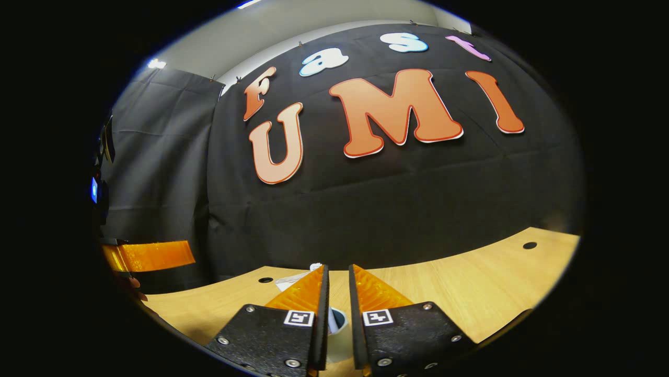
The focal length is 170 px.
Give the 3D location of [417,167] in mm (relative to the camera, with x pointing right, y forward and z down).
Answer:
(204, 383, -73)

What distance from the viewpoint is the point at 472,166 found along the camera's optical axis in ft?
1.051

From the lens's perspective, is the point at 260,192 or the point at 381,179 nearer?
the point at 381,179

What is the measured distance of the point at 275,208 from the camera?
56.2 cm

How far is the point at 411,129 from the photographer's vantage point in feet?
1.230

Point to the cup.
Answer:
(338, 320)

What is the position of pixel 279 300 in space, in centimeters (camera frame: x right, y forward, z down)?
(-3.6, 8.1, 7.7)

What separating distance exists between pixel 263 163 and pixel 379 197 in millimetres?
437

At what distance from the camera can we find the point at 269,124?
565mm

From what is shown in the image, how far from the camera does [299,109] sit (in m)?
0.501

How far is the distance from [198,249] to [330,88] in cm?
91.7

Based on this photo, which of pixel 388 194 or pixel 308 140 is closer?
pixel 388 194

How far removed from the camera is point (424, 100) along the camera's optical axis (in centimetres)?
34.4

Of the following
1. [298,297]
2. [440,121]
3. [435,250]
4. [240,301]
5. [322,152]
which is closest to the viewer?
[298,297]

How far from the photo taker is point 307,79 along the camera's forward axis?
1.621 feet

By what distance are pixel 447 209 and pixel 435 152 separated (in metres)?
0.166

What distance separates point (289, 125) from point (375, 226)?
464 millimetres

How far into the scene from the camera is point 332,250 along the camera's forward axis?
0.493 meters
